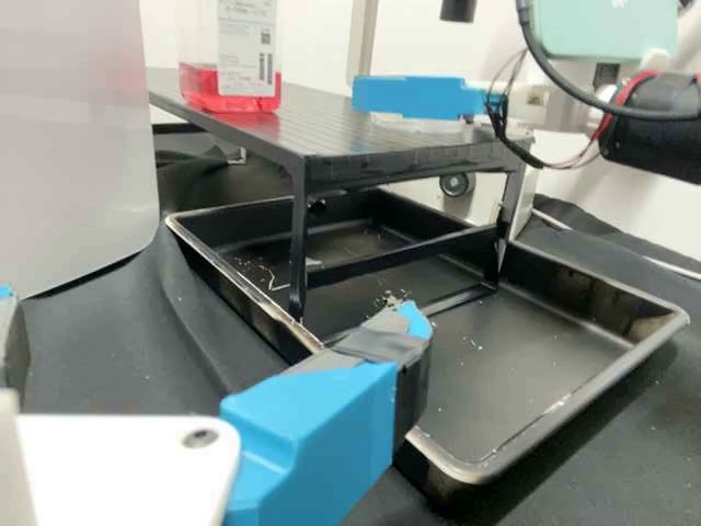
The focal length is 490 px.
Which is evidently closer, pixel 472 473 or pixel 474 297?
pixel 472 473

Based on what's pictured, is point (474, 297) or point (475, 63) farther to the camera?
point (475, 63)

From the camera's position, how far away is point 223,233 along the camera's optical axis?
52.2cm

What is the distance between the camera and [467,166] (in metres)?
0.394

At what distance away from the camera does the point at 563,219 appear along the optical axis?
2.300 ft

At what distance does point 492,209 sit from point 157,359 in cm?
43.8

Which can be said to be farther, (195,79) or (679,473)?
(195,79)

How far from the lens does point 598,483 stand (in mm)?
283

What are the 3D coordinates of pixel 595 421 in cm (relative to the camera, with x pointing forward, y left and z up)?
(32.9, -16.4, -10.4)

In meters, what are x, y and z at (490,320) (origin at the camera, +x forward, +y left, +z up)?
(0.433, -0.125, -0.049)

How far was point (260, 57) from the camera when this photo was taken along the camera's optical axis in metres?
0.424

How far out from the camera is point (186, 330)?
14.20 inches

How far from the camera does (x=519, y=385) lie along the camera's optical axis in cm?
35.5

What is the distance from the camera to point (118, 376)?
32.7 cm

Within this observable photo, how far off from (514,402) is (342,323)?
14.6 centimetres

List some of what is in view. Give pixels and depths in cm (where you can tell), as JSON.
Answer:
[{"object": "platform", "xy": [362, 132]}, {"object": "tray", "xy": [526, 374], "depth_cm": 36.8}]

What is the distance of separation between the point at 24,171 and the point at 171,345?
0.566 ft

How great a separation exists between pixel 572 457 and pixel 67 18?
0.463 meters
